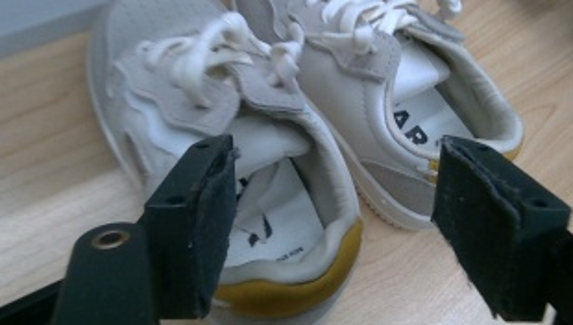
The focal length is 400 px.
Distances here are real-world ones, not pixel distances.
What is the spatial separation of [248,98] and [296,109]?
0.049 ft

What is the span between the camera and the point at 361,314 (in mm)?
171

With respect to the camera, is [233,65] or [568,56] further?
[568,56]

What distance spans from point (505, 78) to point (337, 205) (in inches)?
6.85

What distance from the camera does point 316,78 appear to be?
0.158 m

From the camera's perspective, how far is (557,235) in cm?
6.8

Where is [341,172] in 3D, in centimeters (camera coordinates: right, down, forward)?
(1.8, 0.3, 13.0)

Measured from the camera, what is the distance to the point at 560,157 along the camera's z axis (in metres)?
0.224

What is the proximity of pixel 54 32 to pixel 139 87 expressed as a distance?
0.091 meters

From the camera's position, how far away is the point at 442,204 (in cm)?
9.5

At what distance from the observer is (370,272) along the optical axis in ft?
0.585

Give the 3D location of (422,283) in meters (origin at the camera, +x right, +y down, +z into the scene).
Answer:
(0.061, 0.054, 0.181)

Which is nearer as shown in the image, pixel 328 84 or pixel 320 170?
pixel 320 170

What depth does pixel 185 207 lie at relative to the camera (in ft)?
0.232

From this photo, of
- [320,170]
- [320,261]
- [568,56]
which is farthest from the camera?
[568,56]

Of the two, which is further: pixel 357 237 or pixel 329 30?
pixel 329 30

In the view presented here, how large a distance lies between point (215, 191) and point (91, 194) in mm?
110

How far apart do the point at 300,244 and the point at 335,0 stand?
10.0 centimetres

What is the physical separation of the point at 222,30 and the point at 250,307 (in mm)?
80

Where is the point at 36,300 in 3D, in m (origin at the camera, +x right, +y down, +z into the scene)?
(-0.040, 0.022, 0.066)

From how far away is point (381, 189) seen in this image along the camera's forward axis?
16.4 centimetres

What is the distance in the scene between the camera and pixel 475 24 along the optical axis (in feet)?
0.824

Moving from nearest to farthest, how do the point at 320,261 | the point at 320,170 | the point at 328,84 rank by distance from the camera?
the point at 320,261
the point at 320,170
the point at 328,84
